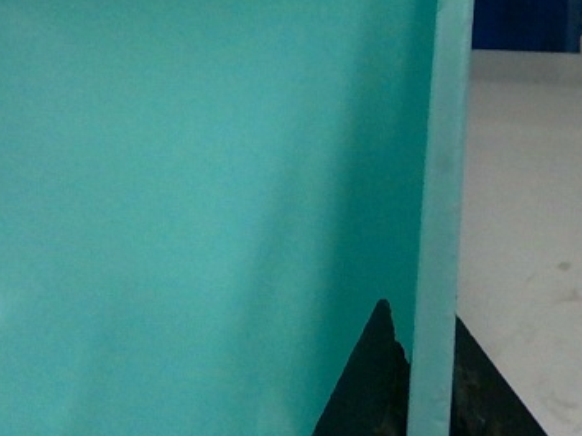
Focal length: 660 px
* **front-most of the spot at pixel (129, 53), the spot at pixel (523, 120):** The spot at pixel (129, 53)
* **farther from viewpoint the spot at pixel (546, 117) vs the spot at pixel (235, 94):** The spot at pixel (546, 117)
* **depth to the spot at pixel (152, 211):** 198 mm
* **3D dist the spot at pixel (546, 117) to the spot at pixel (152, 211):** 278 mm
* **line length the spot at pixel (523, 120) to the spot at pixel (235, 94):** 249 mm
